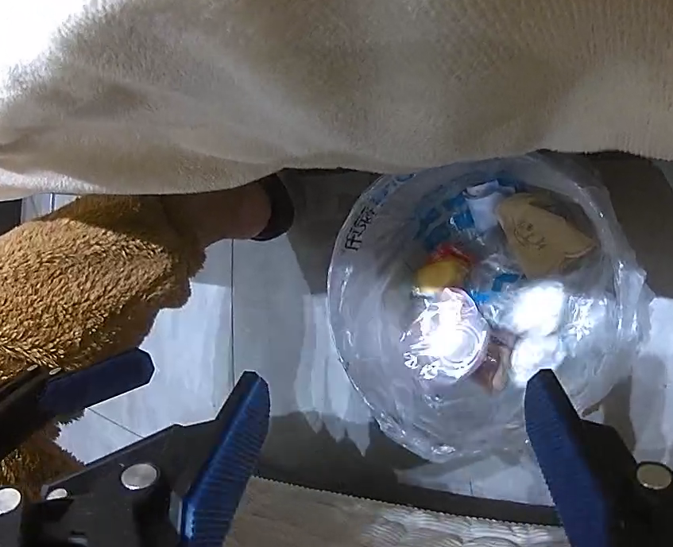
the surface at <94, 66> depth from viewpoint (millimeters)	120
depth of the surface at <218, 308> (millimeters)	729
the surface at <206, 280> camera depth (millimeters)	740
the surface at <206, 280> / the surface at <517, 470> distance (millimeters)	516
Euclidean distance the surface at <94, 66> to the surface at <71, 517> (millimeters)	116
